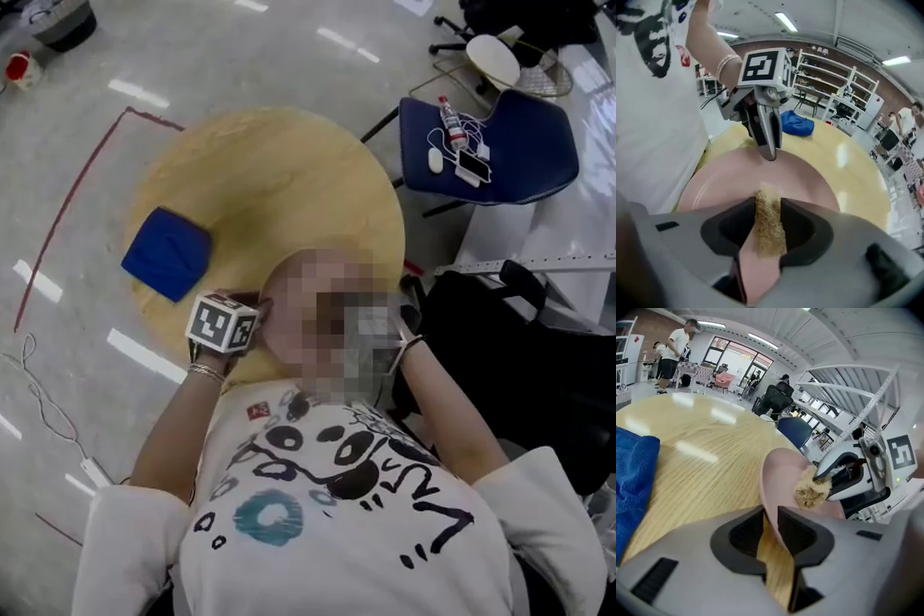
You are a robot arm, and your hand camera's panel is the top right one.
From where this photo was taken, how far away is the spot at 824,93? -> Measured from the camera, the spot at 824,93 is 293.4 cm away.
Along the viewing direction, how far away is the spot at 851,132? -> The spot at 851,132 appears at a camera distance of 145.8 cm.
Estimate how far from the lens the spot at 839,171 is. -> The estimated depth of the spot at 839,171 from the camera is 20.9 cm.
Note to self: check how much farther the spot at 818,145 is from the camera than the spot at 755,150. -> The difference in camera distance, the spot at 818,145 minus the spot at 755,150, is 8.1 cm.
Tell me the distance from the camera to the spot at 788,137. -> The z-distance from the camera to the spot at 788,137 is 28.0 cm.
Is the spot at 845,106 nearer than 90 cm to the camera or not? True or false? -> False
